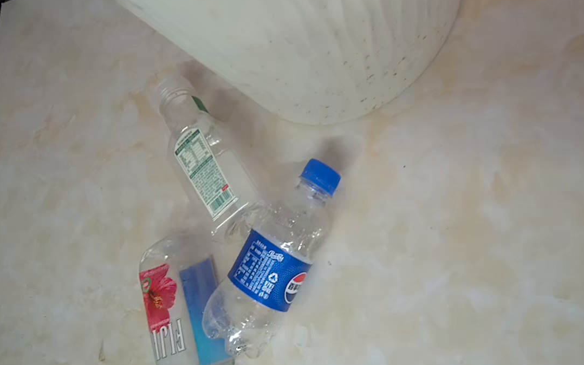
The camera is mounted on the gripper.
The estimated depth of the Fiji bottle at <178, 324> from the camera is 29.4 centimeters.
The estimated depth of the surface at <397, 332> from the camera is 27.4 centimeters.
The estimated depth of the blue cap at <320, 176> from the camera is 29.0 centimeters.
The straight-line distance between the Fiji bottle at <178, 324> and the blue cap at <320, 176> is 16.4 centimeters.
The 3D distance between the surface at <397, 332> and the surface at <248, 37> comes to 22.2 centimeters.
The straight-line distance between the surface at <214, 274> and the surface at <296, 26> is 23.4 centimeters.
